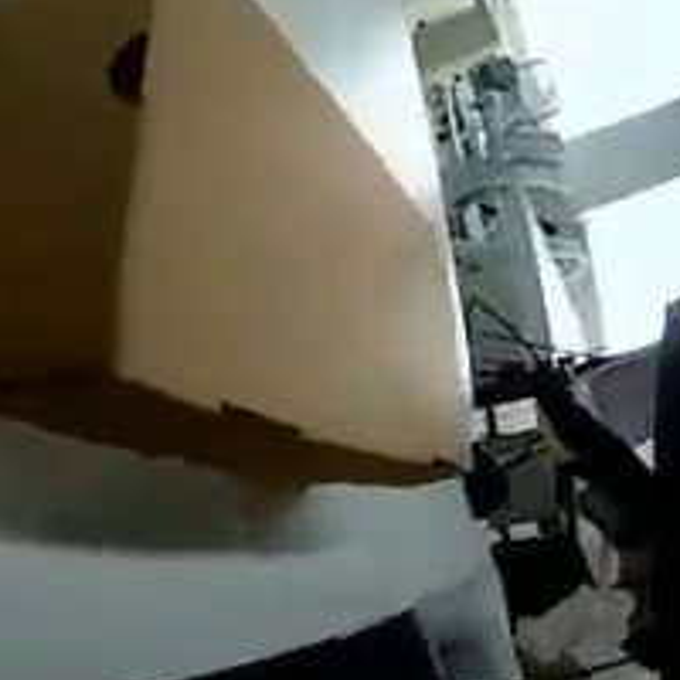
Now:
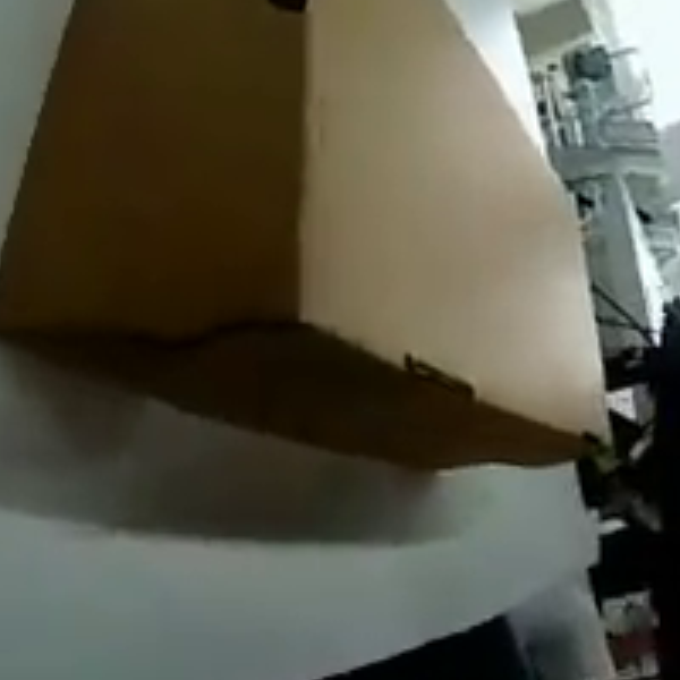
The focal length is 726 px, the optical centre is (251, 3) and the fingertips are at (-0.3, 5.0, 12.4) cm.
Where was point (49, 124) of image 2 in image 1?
out of view
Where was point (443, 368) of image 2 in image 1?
[264, 411]
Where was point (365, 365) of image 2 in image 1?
[184, 411]
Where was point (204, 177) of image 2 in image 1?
[55, 246]
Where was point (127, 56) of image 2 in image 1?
out of view
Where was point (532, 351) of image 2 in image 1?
[373, 386]
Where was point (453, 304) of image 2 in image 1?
[280, 349]
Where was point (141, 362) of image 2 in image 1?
out of view
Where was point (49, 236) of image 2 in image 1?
out of view
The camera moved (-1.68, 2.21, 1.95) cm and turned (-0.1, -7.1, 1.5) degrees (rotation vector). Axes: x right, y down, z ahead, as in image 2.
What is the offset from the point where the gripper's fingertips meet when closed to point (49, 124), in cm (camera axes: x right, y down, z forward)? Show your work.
Match in image 1: out of view, so can't triangulate
Depth ≈ 20.0 cm
Right of the camera ≈ -5.8 cm
Down from the camera ≈ 3.5 cm
Offset = (right, down, depth) - fingertips = (-5.8, 3.5, 20.0) - (-0.3, 5.0, 12.4) = (-5.5, -1.5, 7.6) cm
Is that point where the fingertips would close? no
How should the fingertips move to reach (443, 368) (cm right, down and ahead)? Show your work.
Match in image 1: (264, 411)
Lens distortion: too large to triangulate
Depth ≈ 15.2 cm
Right of the camera ≈ 4.6 cm
Down from the camera ≈ 8.7 cm
Offset = (right, down, depth) - fingertips = (4.6, 8.7, 15.2) - (-0.3, 5.0, 12.4) = (4.9, 3.7, 2.8) cm
Is that point where the fingertips would close? no
